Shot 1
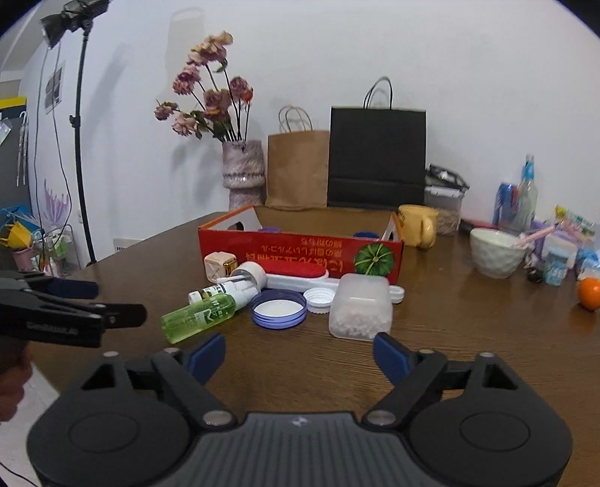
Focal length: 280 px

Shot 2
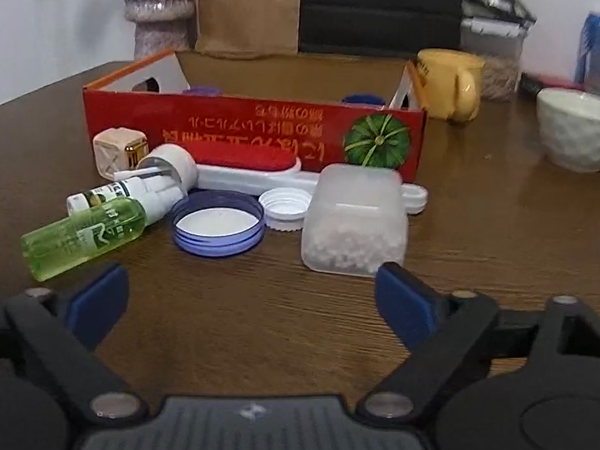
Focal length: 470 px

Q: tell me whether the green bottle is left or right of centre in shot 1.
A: Left.
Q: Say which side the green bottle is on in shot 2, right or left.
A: Left.
